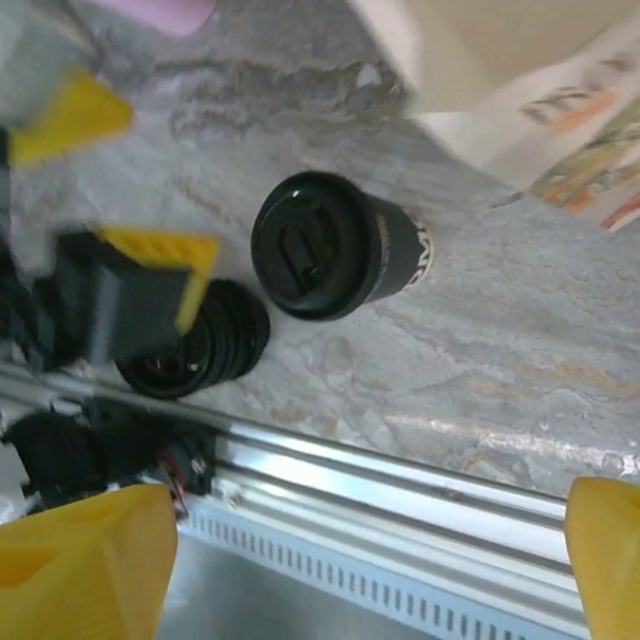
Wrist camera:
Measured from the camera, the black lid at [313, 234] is 31 cm away.
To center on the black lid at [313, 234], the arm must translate left.
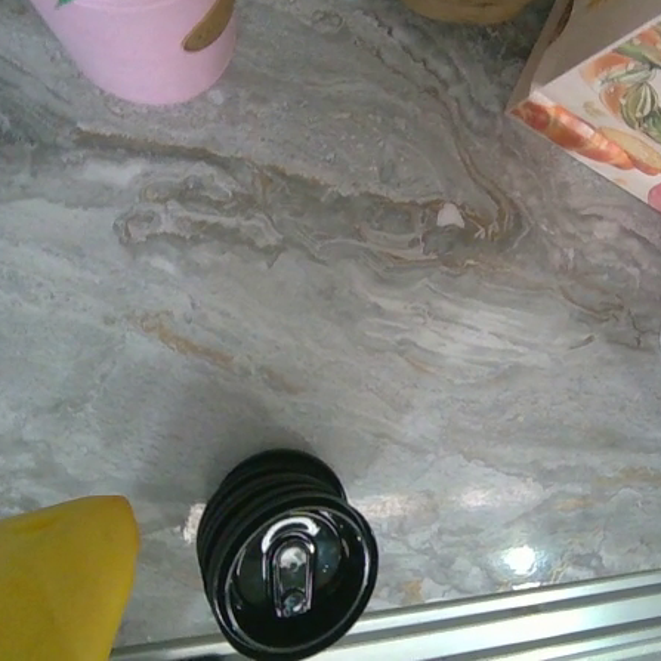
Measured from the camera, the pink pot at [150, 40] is 28 cm away.
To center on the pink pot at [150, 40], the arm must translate left.
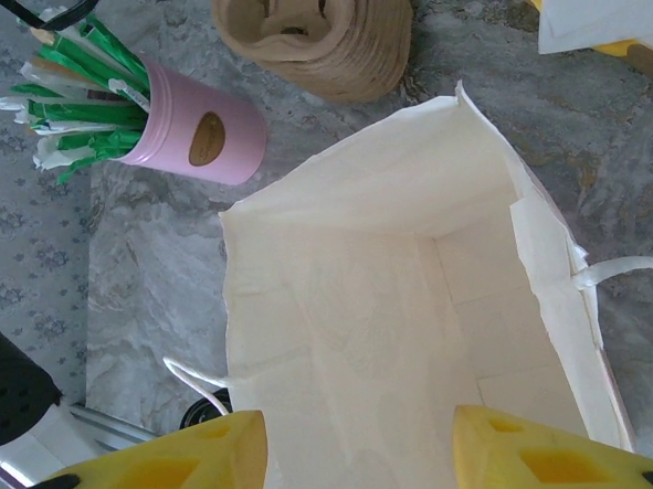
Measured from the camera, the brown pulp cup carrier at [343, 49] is 31 cm away.
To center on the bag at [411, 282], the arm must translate right.
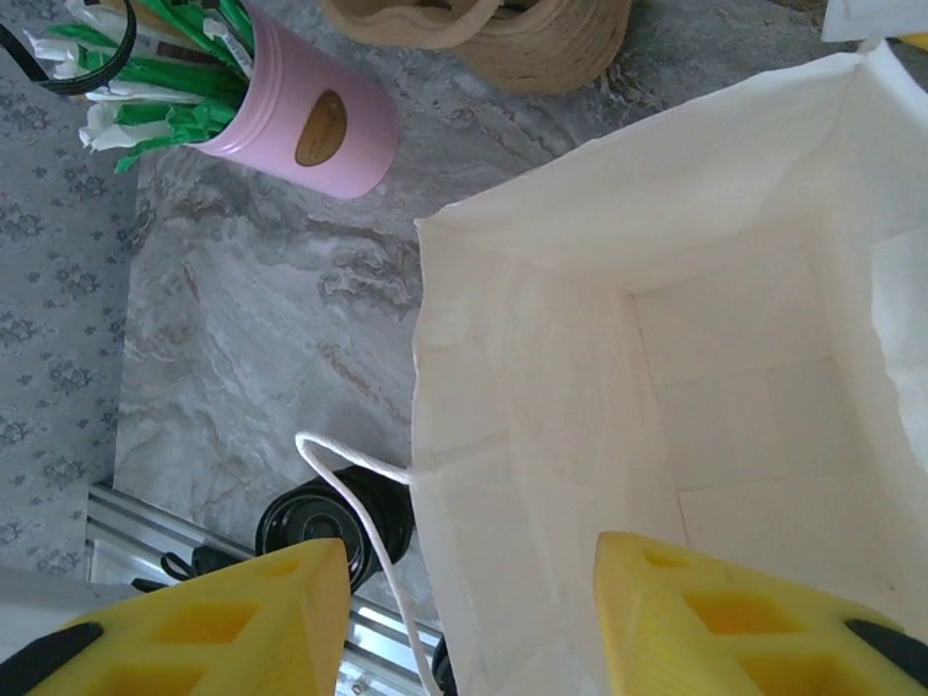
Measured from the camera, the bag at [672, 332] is 38 cm away.
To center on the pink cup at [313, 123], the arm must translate left.
